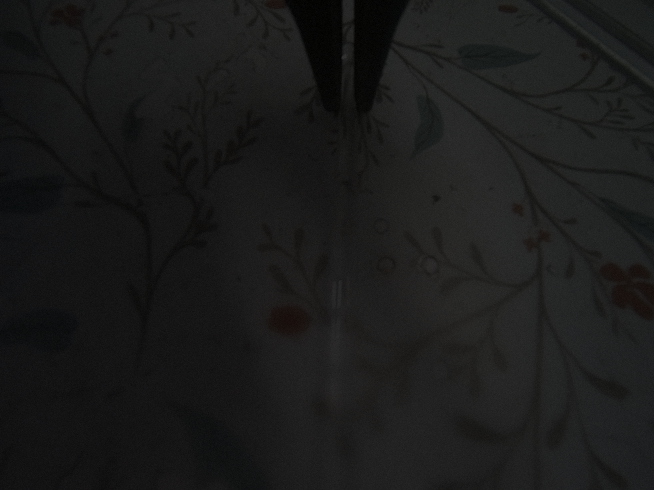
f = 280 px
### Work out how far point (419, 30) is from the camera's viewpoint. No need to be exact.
Estimated at 12 cm.

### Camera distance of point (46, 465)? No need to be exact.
Approximately 7 cm.

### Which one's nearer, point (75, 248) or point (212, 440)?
That would be point (212, 440).

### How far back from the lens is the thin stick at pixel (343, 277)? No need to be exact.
It's about 8 cm away.

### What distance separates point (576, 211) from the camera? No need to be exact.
The camera is 8 cm from point (576, 211).

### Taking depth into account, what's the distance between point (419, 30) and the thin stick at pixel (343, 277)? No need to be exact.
11 cm or so.

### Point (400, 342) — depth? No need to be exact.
Its depth is about 7 cm.

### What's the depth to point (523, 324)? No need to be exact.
Estimated at 7 cm.

